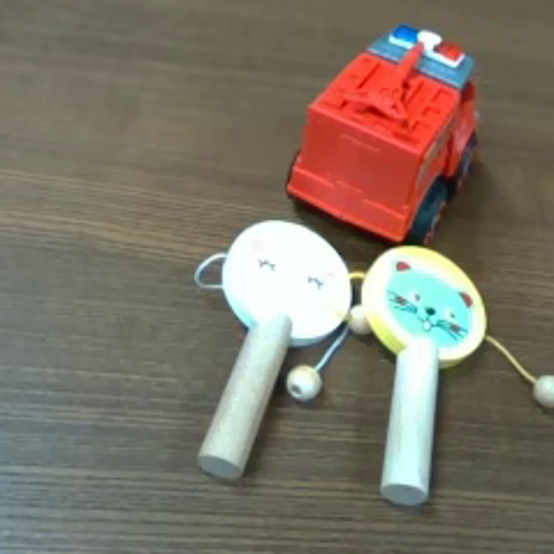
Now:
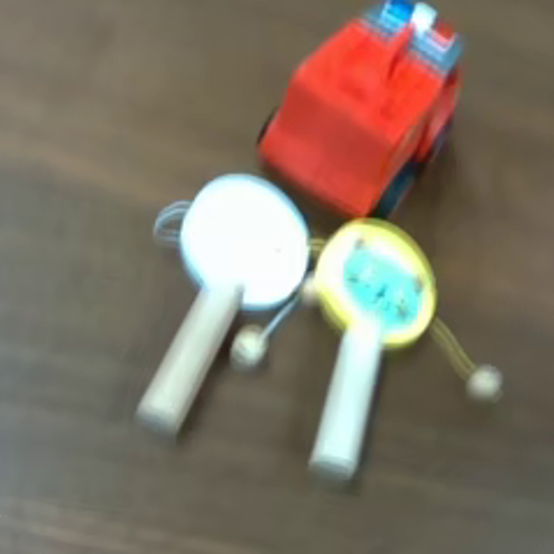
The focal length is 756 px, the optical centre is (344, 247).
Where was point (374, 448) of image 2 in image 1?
[444, 468]
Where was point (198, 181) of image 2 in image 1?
[233, 233]
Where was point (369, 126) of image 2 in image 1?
[391, 145]
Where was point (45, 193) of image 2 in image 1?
[87, 261]
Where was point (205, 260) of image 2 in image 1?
[247, 299]
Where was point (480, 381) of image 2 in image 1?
[547, 386]
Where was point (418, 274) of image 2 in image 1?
[465, 289]
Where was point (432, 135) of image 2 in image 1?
[457, 152]
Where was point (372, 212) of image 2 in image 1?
[407, 237]
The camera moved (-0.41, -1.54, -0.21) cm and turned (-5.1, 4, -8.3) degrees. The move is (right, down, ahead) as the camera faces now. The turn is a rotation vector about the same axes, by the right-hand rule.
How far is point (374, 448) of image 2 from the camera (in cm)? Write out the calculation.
Same point in image 1: (444, 468)
Lens distortion: small
Corrected for the turn = (444, 468) rotated by (5.1, -4, 8.3) degrees = (362, 404)
Disparity in y = 404 - 448 = -44 px
Pixels from centre = 404 - 247 = 157 px
Depth = (focal length * move down - pixels from centre * move ahead) / disparity = (756 * (-1.54) - 157 * (-0.21)) / (-44) = (-1164.24 - (-32.97)) / (-44) = -1131.27 / (-44) = 25.7 cm
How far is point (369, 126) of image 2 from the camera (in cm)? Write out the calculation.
Same point in image 1: (391, 145)
Lens distortion: small
Corrected for the turn = (391, 145) rotated by (5.1, -4, 8.3) degrees = (358, 80)
Disparity in y = 80 - 126 = -46 px
Pixels from centre = 80 - 247 = -167 px
Depth = (focal length * move down - pixels from centre * move ahead) / disparity = (756 * (-1.54) - (-167) * (-0.21)) / (-46) = (-1164.24 - 35.07) / (-46) = -1199.31 / (-46) = 26.1 cm
